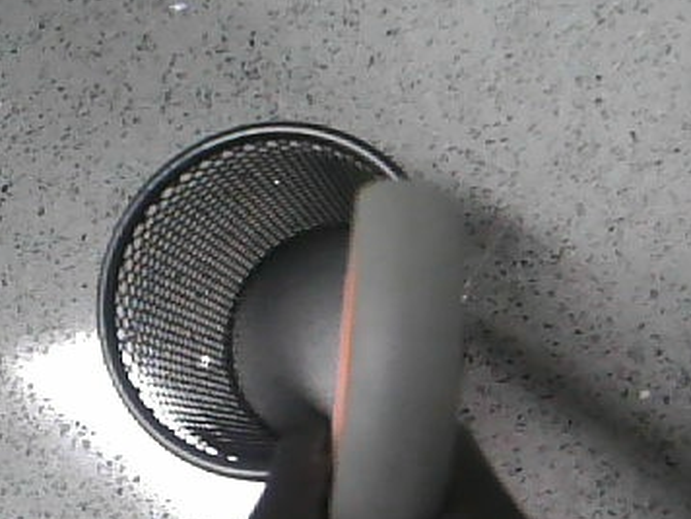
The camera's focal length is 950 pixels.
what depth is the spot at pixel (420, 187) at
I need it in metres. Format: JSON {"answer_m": 0.088}
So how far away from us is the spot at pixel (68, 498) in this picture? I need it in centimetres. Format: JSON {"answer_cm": 32.7}
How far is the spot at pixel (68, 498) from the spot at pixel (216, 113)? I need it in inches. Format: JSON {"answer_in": 5.6}
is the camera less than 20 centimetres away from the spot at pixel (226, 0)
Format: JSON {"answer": false}
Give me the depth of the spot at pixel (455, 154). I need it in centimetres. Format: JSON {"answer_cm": 33.2}
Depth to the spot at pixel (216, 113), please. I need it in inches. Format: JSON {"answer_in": 13.8}
